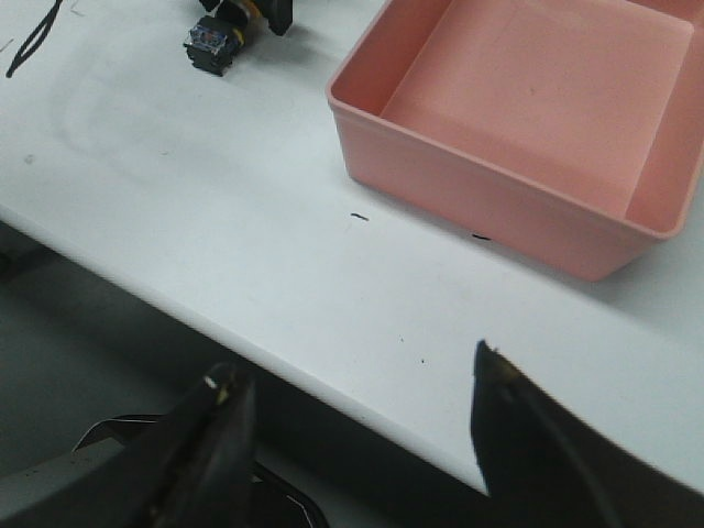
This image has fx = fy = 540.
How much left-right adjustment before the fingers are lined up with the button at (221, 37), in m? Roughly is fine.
I'd say 0.12 m to the left.
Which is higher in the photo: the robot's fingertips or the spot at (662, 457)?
The robot's fingertips are higher in the photo.
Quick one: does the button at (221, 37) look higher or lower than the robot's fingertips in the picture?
The button at (221, 37) is higher in the picture.
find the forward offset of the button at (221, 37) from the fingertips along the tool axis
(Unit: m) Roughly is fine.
0.42 m forward.
